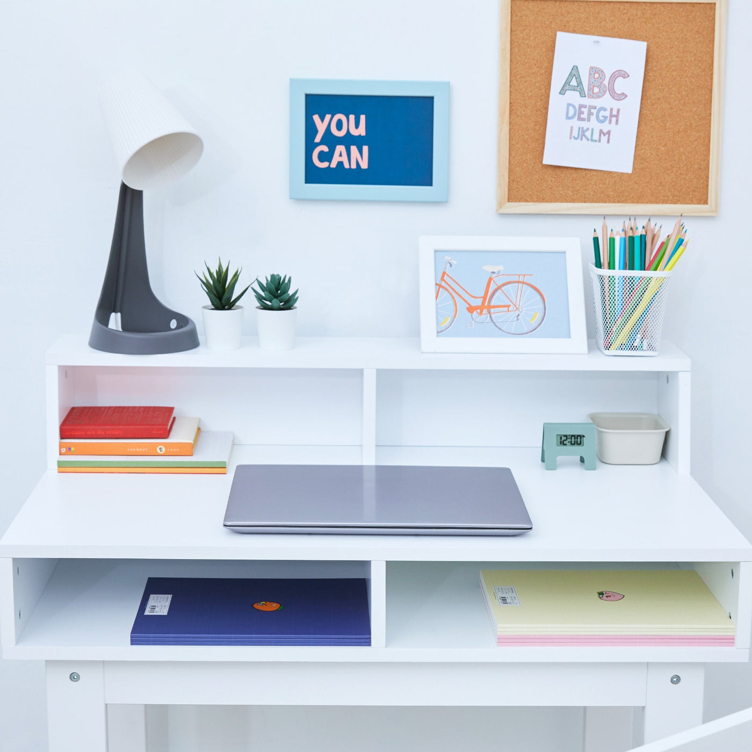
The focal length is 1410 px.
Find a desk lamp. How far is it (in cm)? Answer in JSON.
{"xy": [141, 170], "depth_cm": 173.1}
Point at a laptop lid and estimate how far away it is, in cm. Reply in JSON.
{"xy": [375, 498], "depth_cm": 165.4}
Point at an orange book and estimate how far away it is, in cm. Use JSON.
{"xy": [150, 470], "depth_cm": 175.4}
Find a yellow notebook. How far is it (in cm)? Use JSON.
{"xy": [602, 603], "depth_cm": 164.0}
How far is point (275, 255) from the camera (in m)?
1.850
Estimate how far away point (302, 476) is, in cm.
171.9
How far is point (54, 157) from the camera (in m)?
1.817
